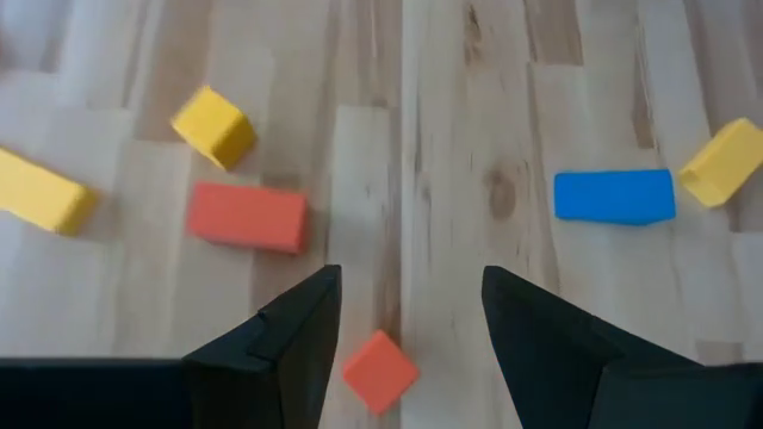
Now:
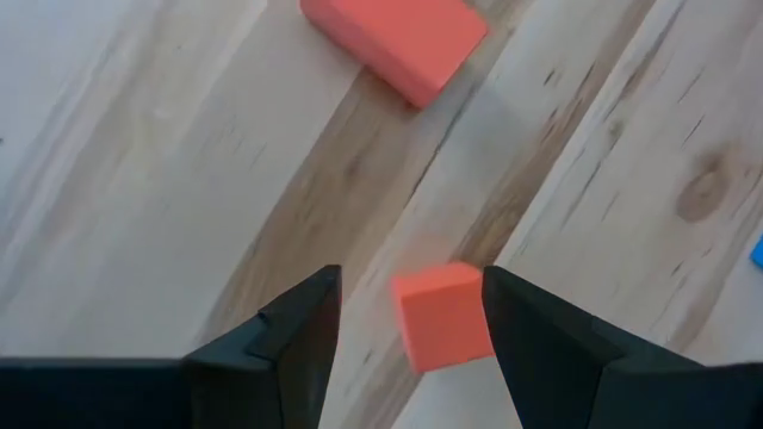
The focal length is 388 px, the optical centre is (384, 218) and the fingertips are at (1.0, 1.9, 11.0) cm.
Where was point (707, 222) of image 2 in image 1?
[516, 211]
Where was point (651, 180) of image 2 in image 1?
[466, 208]
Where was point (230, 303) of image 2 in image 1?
out of view
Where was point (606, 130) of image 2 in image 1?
[420, 198]
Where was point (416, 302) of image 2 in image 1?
[354, 371]
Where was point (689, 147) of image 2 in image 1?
[476, 173]
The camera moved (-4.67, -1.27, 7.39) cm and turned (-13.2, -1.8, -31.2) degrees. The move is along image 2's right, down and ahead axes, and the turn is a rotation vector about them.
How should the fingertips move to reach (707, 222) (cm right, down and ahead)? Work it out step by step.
Same point in image 1: (516, 211)
Lens distortion: small
Corrected for the turn = (516, 211) rotated by (13.2, 1.8, 31.2) degrees = (539, 199)
Disparity in x = 539 - 707 = -168 px
Pixels from centre = 539 - 384 = 155 px
Depth = (focal length * move right - pixels from centre * move ahead) / disparity = (388 * (-4.67) - 155 * 7.39) / (-168) = (-1811.96 - 1145.45) / (-168) = -2957.41 / (-168) = 17.6 cm
Right of the camera ≈ 14.9 cm
Down from the camera ≈ 0.2 cm
Offset = (right, down, depth) - fingertips = (14.9, 0.2, 17.6) - (1.0, 1.9, 11.0) = (13.9, -1.7, 6.6) cm
Between the fingers? no
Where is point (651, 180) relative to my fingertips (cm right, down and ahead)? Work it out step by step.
Same point in image 1: (466, 208)
Lens distortion: small
Corrected for the turn = (466, 208) rotated by (13.2, 1.8, 31.2) degrees = (497, 170)
Disparity in x = 497 - 651 = -154 px
Pixels from centre = 497 - 384 = 113 px
Depth = (focal length * move right - pixels from centre * move ahead) / disparity = (388 * (-4.67) - 113 * 7.39) / (-154) = (-1811.96 - 835.07) / (-154) = -2647.03 / (-154) = 17.2 cm
Right of the camera = (x - centre x) * depth / focal length = (651 - 384) * 17.2 / 388 = 11.8 cm
Down from the camera = (y - centre y) * depth / focal length = (180 - 218) * 17.2 / 388 = -1.7 cm
Offset = (right, down, depth) - fingertips = (11.8, -1.7, 17.2) - (1.0, 1.9, 11.0) = (10.8, -3.6, 6.2) cm
Between the fingers? no
